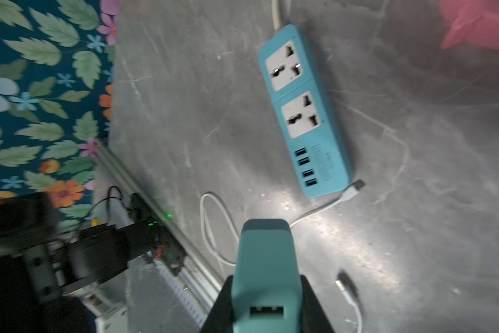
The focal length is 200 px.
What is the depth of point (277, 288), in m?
0.07
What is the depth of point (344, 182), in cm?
19.1
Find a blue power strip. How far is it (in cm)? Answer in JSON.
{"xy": [300, 101], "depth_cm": 20.1}
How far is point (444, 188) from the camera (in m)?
0.17
